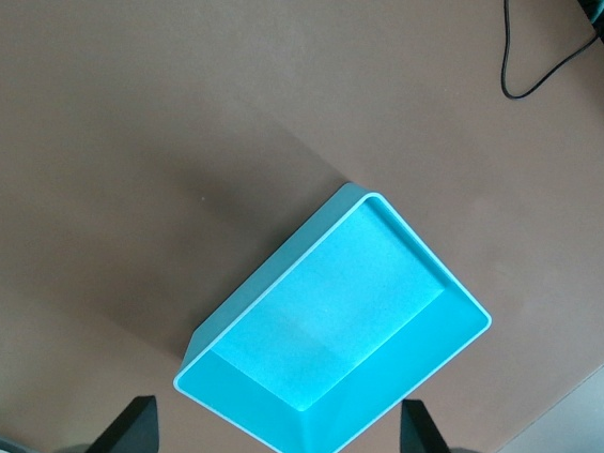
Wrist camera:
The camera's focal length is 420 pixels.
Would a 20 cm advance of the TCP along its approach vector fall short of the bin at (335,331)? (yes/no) Yes.
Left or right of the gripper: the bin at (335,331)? right
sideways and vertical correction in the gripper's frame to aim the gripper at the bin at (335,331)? Right by 5.0 cm / down by 9.5 cm.
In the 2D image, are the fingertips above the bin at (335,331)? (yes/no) No.
